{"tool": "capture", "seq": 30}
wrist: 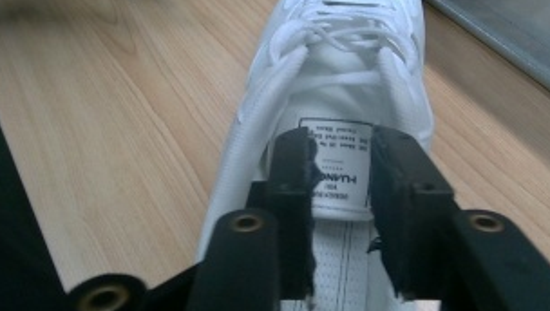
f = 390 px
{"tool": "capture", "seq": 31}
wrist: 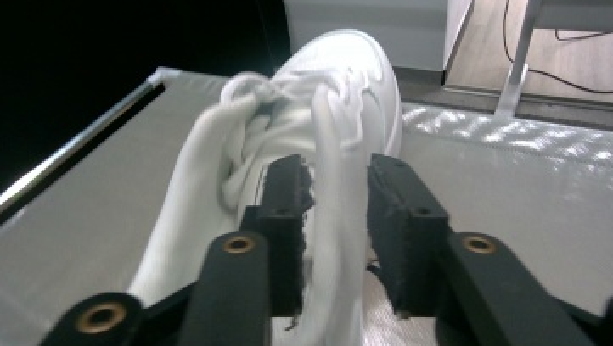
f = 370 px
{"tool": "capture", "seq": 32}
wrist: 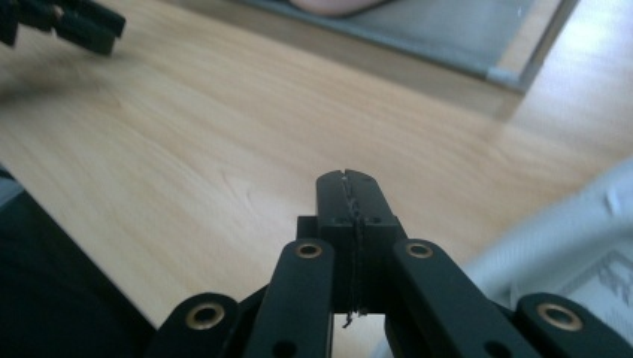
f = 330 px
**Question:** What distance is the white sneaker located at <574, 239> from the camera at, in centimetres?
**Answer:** 18 centimeters

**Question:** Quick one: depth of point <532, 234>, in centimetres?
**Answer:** 19 centimeters

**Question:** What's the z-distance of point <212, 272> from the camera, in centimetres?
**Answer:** 20 centimeters

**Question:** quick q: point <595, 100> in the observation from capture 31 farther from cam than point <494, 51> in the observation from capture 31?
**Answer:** no

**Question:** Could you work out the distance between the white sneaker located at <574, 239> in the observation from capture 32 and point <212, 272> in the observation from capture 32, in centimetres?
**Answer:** 21 centimeters

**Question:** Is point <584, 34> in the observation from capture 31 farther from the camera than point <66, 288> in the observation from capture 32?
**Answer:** yes

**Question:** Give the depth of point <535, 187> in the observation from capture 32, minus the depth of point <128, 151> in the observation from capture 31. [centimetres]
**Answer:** -9 centimeters

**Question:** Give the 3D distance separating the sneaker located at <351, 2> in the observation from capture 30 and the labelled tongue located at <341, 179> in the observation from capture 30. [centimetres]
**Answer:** 9 centimeters

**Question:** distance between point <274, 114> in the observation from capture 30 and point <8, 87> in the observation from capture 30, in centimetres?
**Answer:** 25 centimeters

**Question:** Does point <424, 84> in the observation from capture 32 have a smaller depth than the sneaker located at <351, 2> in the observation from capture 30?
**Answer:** no

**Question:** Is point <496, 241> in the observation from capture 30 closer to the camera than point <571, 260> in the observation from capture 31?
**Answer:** yes

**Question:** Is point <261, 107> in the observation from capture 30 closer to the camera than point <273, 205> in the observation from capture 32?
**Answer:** yes

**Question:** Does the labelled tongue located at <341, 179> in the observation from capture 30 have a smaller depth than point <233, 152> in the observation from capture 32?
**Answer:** yes

